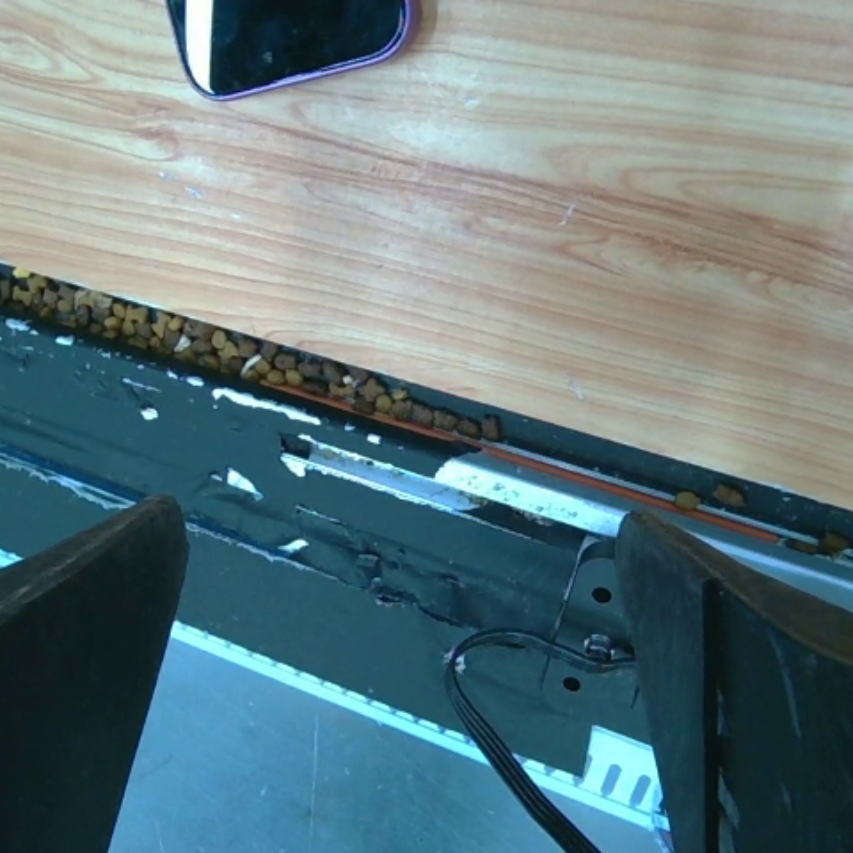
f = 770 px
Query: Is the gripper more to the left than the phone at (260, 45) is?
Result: no
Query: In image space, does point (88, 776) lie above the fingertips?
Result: no
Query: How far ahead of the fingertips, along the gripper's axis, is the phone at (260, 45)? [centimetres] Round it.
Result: 13 centimetres
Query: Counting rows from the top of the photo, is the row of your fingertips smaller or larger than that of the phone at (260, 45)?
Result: larger
